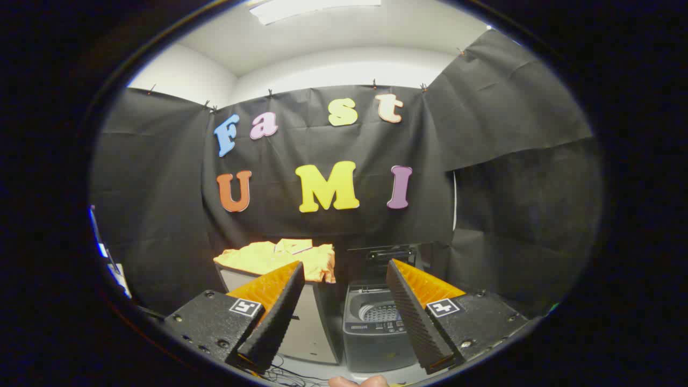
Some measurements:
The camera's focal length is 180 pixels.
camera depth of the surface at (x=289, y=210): 1014 millimeters
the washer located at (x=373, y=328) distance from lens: 426 millimeters
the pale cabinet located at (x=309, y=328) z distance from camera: 444 millimeters
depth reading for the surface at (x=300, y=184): 1004 millimeters
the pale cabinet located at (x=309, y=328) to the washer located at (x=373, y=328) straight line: 222 millimeters
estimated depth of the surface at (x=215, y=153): 998 millimeters
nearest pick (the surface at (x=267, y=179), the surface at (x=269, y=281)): the surface at (x=269, y=281)
